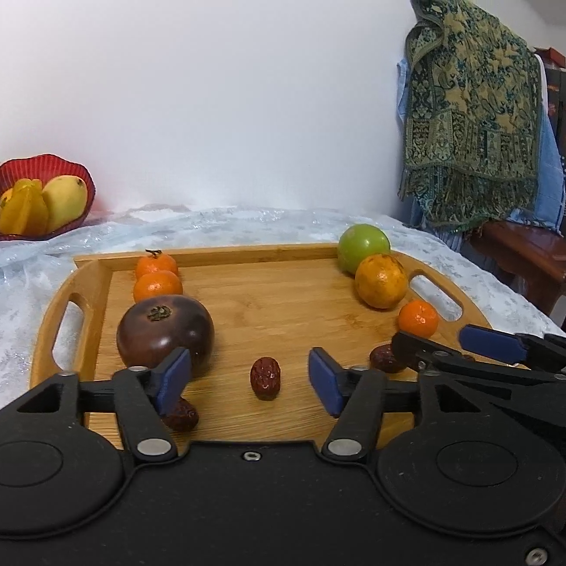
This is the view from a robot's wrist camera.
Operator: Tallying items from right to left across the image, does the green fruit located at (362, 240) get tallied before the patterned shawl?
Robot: no
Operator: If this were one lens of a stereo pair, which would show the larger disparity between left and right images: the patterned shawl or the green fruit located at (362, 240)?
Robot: the green fruit
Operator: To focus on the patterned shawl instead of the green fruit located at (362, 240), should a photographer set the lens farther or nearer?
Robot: farther
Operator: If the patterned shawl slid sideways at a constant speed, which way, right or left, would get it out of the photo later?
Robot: left
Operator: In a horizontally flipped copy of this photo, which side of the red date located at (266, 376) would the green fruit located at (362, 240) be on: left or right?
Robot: left
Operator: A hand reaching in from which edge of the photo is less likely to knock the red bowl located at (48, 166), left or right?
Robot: right
